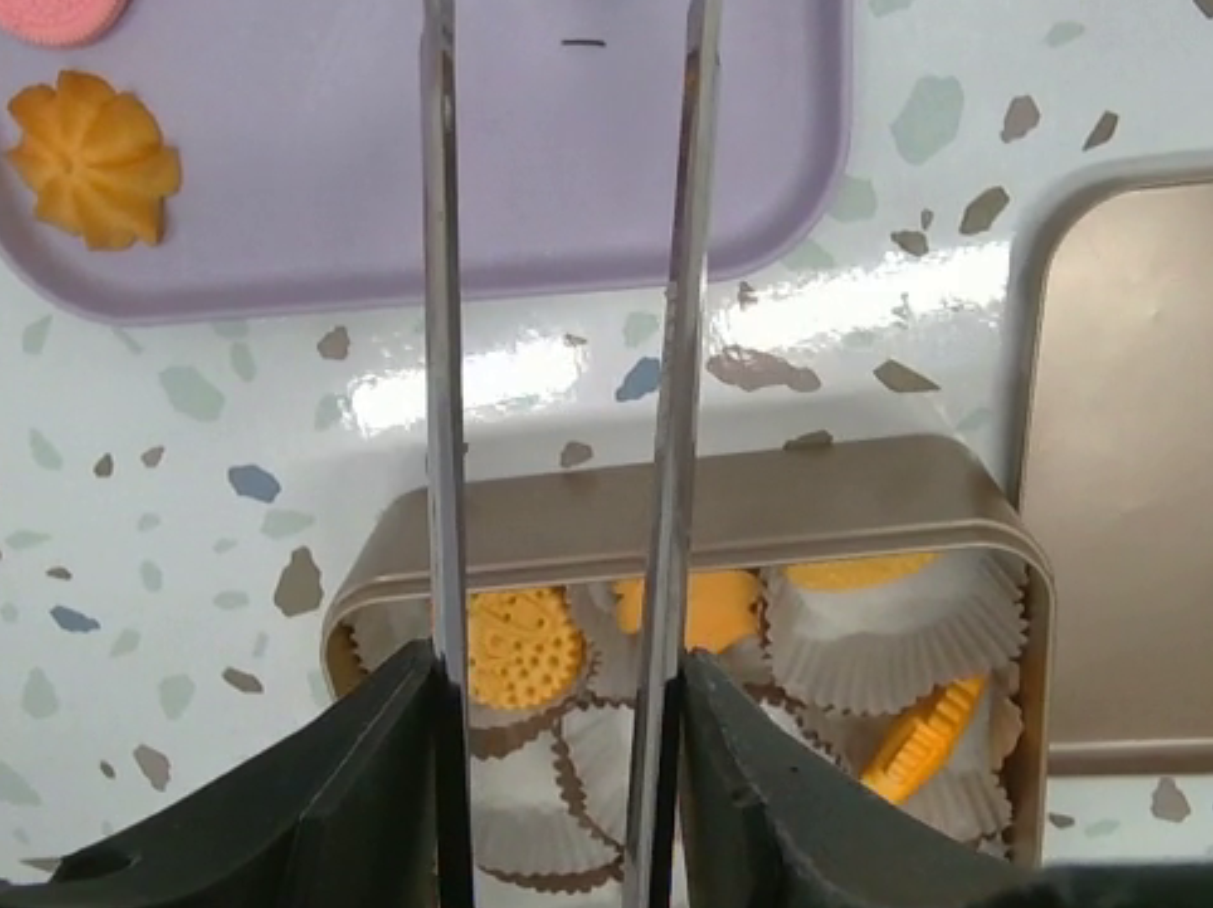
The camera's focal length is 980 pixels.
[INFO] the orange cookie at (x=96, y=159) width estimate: 3.5 cm.
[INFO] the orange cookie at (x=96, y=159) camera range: 24.1 cm.
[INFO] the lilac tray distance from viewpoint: 23.8 cm.
